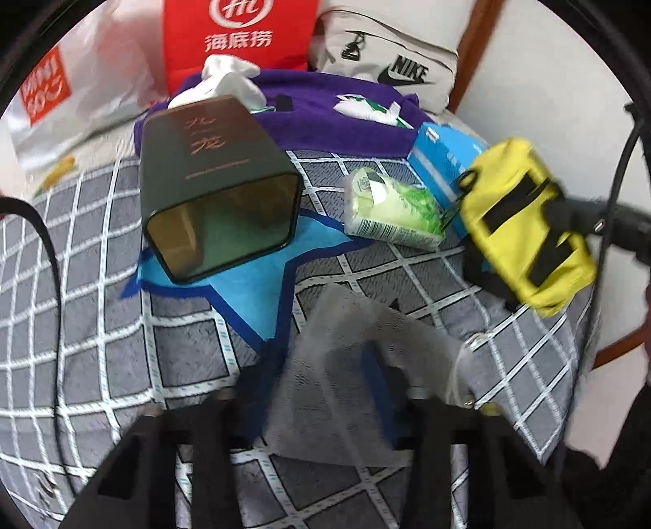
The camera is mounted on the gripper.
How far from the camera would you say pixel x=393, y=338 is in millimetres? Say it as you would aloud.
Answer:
One hundred thirty-nine millimetres.
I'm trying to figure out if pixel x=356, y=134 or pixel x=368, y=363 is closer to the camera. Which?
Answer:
Pixel x=368, y=363.
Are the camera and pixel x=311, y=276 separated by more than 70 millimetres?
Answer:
Yes.
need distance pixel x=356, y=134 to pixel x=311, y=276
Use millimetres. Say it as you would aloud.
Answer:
One hundred fifty-five millimetres.
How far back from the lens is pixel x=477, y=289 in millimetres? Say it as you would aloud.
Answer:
One hundred seventy-one millimetres.
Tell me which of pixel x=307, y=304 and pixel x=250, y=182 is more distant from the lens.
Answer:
Pixel x=307, y=304.
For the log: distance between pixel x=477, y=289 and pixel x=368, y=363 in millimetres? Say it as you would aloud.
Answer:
One hundred twenty-three millimetres.
